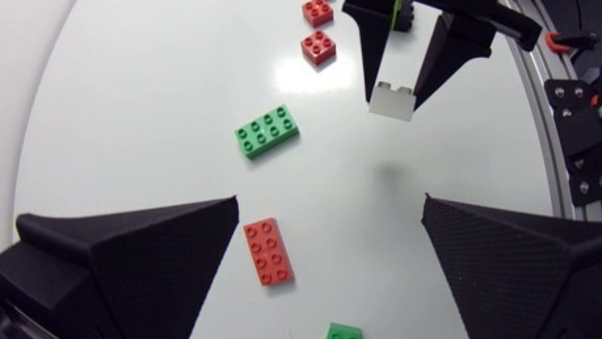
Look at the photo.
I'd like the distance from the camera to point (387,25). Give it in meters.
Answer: 0.15
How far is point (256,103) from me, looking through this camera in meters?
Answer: 0.34
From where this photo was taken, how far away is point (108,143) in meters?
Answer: 0.36
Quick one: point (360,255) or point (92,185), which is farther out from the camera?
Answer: point (92,185)
